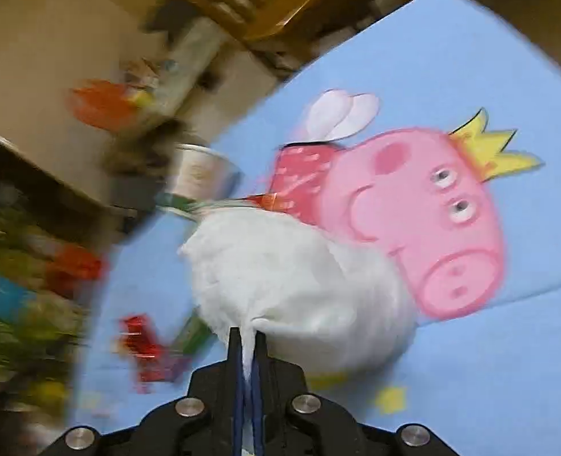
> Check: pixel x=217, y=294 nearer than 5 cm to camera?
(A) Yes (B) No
B
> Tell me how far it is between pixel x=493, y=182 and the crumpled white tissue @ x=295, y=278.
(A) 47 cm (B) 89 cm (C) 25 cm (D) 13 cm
D
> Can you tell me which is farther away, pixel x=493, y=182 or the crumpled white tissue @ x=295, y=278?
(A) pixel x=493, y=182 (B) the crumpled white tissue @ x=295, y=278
A
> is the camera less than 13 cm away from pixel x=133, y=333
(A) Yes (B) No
B
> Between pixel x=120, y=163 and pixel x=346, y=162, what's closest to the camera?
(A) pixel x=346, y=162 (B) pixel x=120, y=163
A
